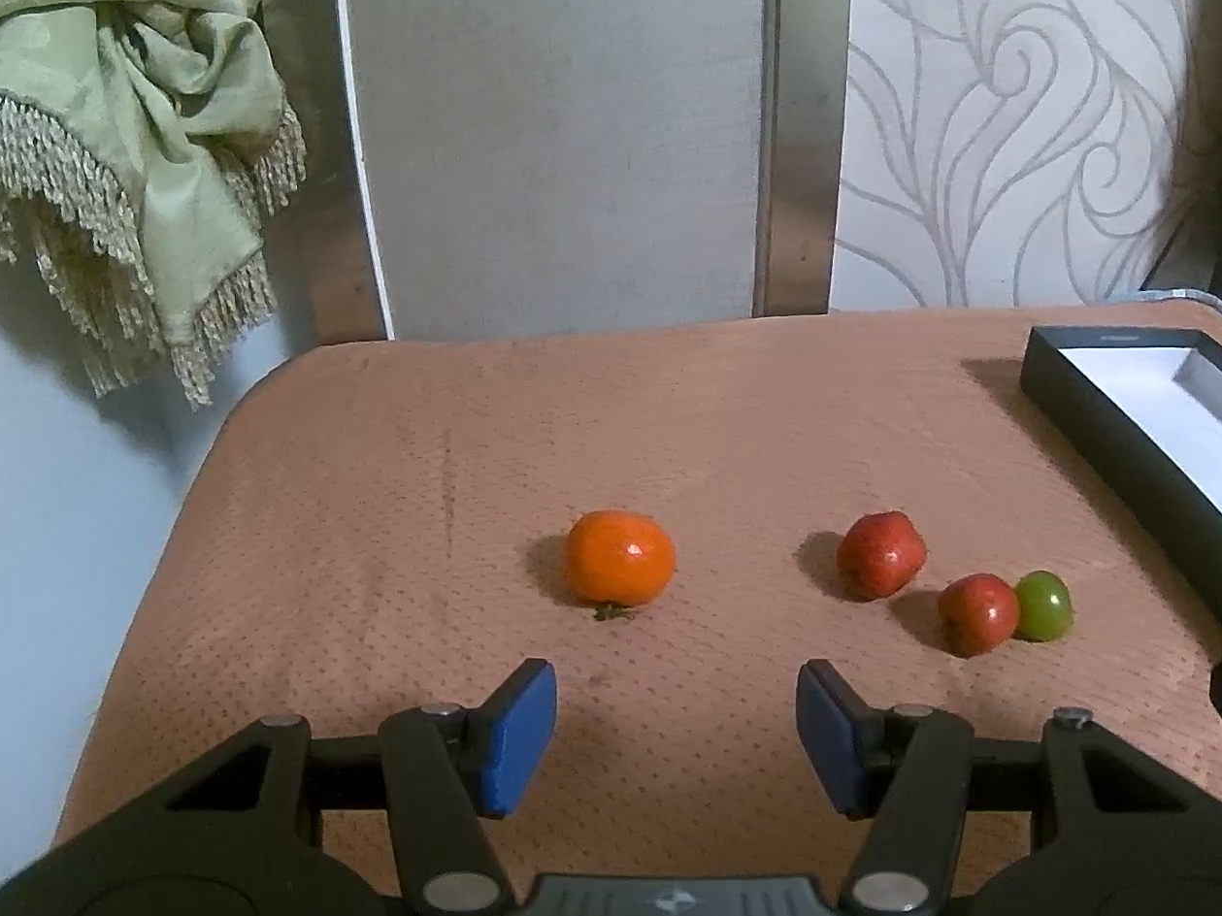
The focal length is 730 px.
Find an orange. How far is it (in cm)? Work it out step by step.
Pixel: (617, 552)
Opposite edges: (564, 551), (674, 565)
Apparent span = sqrt((674 - 564)^2 + (565 - 551)^2) = 111 px
Real span: about 4.1 cm
Depth = focal length * real span / apparent span = 730 * 4.1 / 111 = 27.0 cm
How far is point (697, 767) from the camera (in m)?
0.224
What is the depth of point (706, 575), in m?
0.294
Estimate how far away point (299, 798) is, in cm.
7.5
